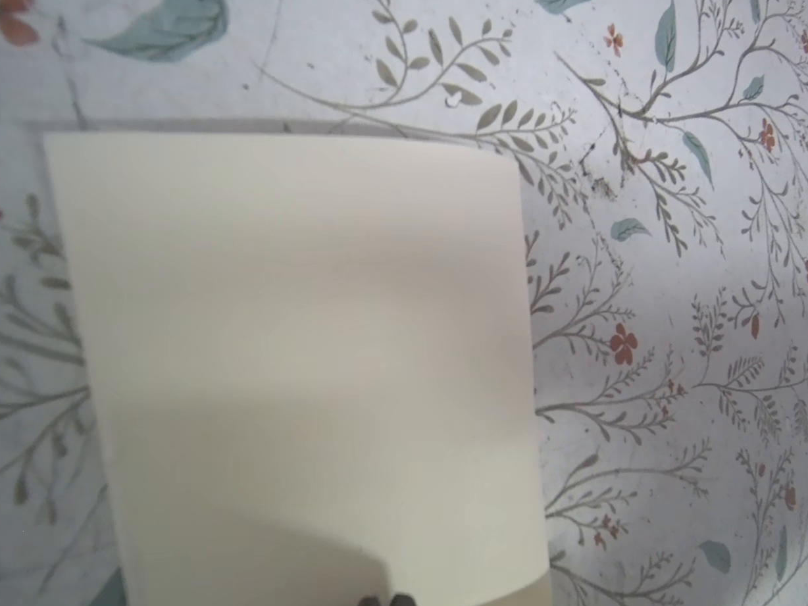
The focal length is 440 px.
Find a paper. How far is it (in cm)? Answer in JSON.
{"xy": [301, 291], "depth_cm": 9.4}
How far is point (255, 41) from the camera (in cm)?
9.4
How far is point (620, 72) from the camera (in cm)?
16.0
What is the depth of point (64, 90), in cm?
7.6
